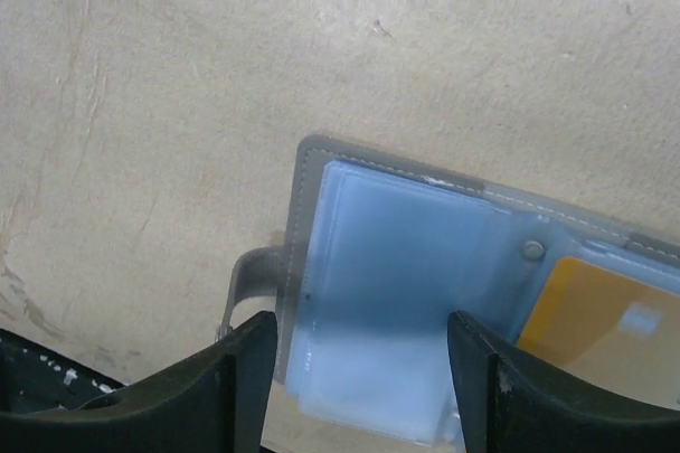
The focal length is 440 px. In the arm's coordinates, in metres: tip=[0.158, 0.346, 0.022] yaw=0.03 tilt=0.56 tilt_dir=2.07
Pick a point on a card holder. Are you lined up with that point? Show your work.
Card holder: pixel (396, 246)
Where the gripper would land: (365, 314)
Offset right in the picture ≈ 0.011 m
Offset up in the picture ≈ 0.026 m
Picture right, in the arm's axes = (cos(yaw), sin(yaw)) = (cos(0.03), sin(0.03)) = (1.000, 0.030)
Picture up, in the arm's axes = (-sin(yaw), cos(yaw)) = (-0.030, 1.000)
Move = offset right · picture right + offset up · picture up = 0.011 · (1.000, 0.030) + 0.026 · (-0.030, 1.000) = (0.010, 0.026) m
New position = tip + move = (0.158, 0.346) + (0.010, 0.026) = (0.168, 0.372) m
Distance to move = √(0.010² + 0.026²) = 0.028 m
Lined up (within 0.02 m)? 0.028 ≥ 0.02, so no
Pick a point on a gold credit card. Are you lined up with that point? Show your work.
Gold credit card: pixel (638, 340)
Where the gripper would land: (365, 314)
Offset right in the picture ≈ 0.084 m
Offset up in the picture ≈ 0.004 m
Picture right, in the arm's axes = (cos(yaw), sin(yaw)) = (cos(0.03), sin(0.03)) = (1.000, 0.030)
Picture up, in the arm's axes = (-sin(yaw), cos(yaw)) = (-0.030, 1.000)
Move = offset right · picture right + offset up · picture up = 0.084 · (1.000, 0.030) + 0.004 · (-0.030, 1.000) = (0.084, 0.007) m
New position = tip + move = (0.158, 0.346) + (0.084, 0.007) = (0.242, 0.353) m
Distance to move = √(0.084² + 0.007²) = 0.084 m
Lined up (within 0.02 m)? 0.084 ≥ 0.02, so no
